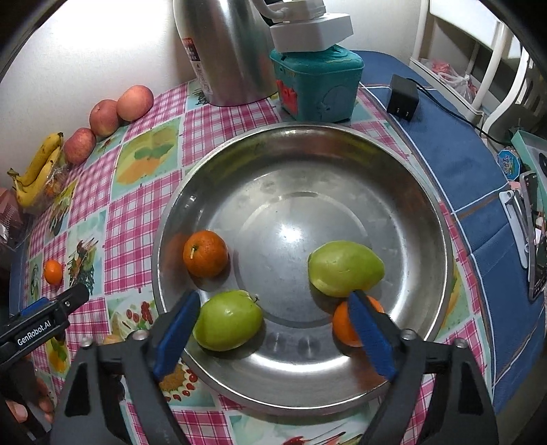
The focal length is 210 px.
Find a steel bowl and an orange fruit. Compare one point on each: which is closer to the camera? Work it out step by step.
Steel bowl: at (280, 190), depth ≈ 18.9 cm
Orange fruit: at (204, 252), depth ≈ 14.7 cm
Depths: 14.7 < 18.9
Closer: orange fruit
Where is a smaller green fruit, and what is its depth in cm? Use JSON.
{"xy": [228, 320], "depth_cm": 12.3}
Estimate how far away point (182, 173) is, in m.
0.21
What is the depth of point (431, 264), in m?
0.13
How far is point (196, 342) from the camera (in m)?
0.13
